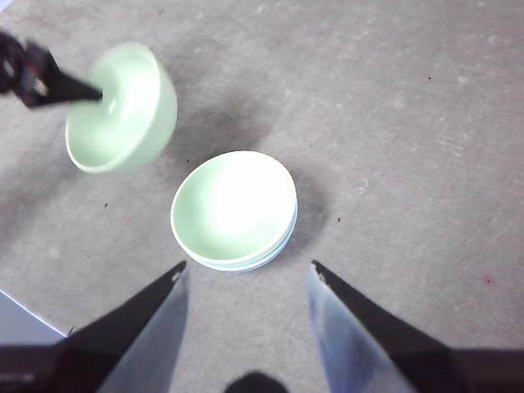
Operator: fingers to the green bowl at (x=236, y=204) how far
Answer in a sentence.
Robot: The Euclidean distance from the gripper fingertips to the green bowl at (x=236, y=204) is 13.4 in.
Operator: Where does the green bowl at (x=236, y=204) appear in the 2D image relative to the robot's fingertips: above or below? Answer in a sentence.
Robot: In the 2D image, the green bowl at (x=236, y=204) is above the robot's fingertips.
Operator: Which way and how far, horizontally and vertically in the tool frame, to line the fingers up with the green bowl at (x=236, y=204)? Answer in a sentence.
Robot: In the gripper's frame, pointing the fingers straight at the green bowl at (x=236, y=204) calls for a shift of 0.6 in to the left and 4.3 in down.
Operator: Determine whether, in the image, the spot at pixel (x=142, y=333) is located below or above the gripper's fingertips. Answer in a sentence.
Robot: In the image, the spot at pixel (x=142, y=333) is below the gripper's fingertips.
